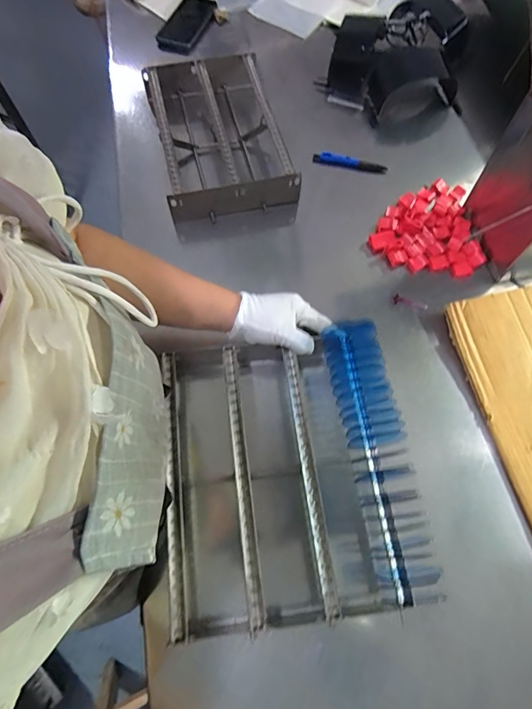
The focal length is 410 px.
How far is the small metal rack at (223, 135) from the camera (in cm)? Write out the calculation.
Edges: (207, 58), (238, 214)
Actual size ~ 27.5 cm
Size in pixels = sqrt((238 - 207)**2 + (214 - 58)**2) = 159 px
Distance = focal length * actual size / size in pixels = 410 * 27.5 / 159 = 70.9 cm
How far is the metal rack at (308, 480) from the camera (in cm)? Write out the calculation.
Edges: (336, 324), (336, 619)
Actual size ~ 34.5 cm
Size in pixels = 619 - 324 = 295 px
Distance = focal length * actual size / size in pixels = 410 * 34.5 / 295 = 47.9 cm
